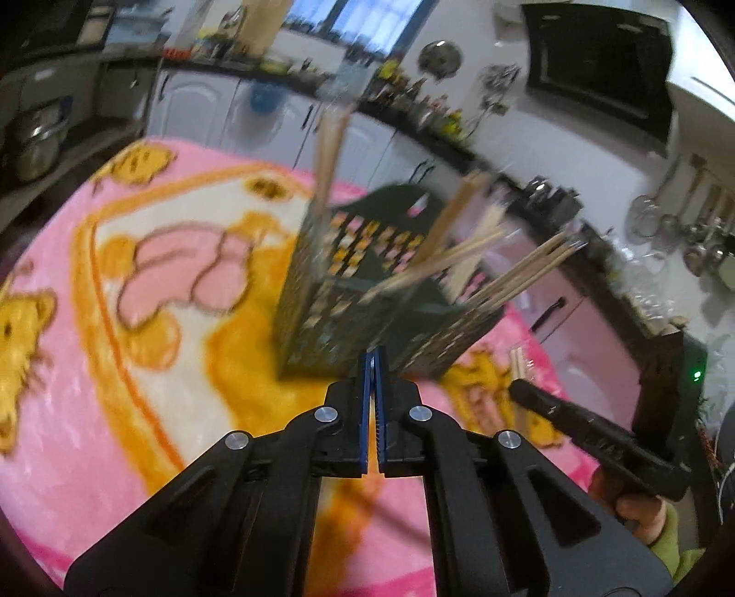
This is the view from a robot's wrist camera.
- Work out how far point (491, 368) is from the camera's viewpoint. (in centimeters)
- 34.3 centimeters
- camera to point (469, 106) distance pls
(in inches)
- 60.7 inches
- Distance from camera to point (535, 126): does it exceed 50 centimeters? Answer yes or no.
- Yes
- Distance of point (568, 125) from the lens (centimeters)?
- 92.9 centimeters
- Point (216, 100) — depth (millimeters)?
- 936 millimeters
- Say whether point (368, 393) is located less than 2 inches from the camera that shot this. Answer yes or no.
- No
